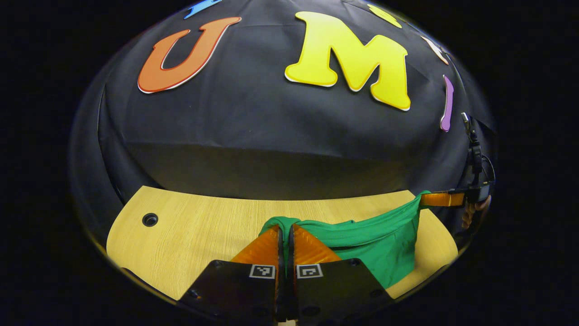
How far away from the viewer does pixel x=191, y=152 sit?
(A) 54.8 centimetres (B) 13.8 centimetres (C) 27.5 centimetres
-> C
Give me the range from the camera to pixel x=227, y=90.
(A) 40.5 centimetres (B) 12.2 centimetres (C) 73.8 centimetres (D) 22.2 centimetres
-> D
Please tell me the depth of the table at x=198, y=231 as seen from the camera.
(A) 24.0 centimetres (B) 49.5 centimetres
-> A
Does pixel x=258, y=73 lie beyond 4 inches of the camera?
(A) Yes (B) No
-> A
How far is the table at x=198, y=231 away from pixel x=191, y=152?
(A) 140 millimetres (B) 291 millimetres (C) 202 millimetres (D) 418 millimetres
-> C
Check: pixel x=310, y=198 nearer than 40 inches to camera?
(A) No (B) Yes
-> B
